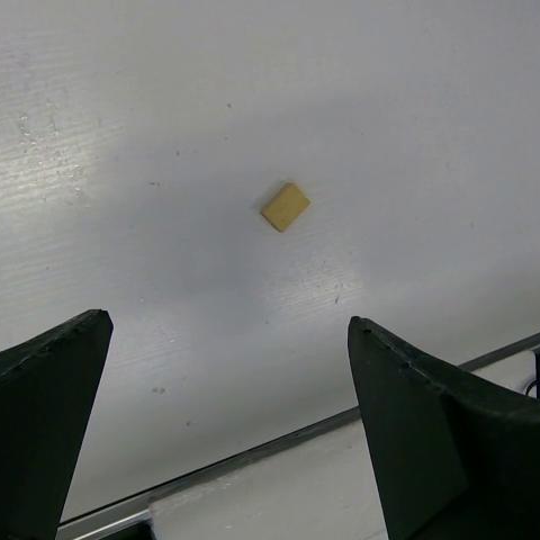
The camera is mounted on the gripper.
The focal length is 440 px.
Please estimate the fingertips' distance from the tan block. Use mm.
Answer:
202
